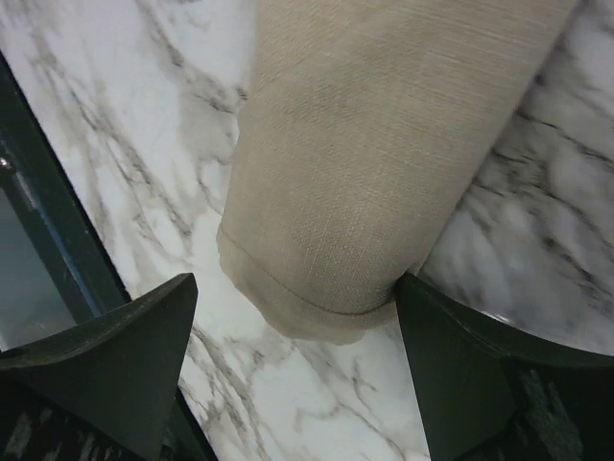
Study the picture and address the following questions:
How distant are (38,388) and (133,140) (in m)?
0.190

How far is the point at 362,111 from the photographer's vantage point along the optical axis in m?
0.107

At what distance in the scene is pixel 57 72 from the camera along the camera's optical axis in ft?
0.801

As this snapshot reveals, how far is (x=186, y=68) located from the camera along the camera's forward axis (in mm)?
177

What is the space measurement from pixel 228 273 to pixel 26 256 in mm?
368

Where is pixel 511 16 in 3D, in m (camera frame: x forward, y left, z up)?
(0.087, -0.047, 0.050)

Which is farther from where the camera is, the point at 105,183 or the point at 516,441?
the point at 105,183

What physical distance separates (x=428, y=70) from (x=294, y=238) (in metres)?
0.069

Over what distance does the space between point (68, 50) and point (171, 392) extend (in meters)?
0.220

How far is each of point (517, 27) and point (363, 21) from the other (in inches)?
1.47

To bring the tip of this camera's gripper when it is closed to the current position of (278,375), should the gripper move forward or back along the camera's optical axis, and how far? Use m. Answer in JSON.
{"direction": "forward", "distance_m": 0.078}

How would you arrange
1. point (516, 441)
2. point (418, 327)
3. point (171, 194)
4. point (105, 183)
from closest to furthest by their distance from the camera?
point (516, 441)
point (418, 327)
point (171, 194)
point (105, 183)

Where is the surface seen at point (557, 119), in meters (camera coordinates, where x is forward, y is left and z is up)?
(0.105, -0.070, 0.032)

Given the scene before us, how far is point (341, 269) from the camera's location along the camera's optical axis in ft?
0.424

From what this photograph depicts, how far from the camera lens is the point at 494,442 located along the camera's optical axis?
72 millimetres

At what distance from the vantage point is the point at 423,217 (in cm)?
11.6

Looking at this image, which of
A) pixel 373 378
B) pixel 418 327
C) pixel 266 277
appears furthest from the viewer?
pixel 373 378

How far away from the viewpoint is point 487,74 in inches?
3.66

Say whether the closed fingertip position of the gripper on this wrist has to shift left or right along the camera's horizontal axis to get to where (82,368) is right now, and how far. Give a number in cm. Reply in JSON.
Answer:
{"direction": "left", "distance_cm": 3.9}

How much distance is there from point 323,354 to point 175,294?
9.9cm

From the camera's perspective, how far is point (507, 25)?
8.8 centimetres

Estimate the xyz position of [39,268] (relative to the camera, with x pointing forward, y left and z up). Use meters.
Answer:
(0.401, 0.290, -0.039)

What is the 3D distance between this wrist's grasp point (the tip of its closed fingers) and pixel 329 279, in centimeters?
2.1

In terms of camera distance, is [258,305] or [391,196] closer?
[391,196]

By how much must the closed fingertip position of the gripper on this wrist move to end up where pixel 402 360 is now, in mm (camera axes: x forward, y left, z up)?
(19, -48, -38)

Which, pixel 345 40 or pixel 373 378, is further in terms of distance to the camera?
pixel 373 378

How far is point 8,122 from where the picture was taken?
314 millimetres
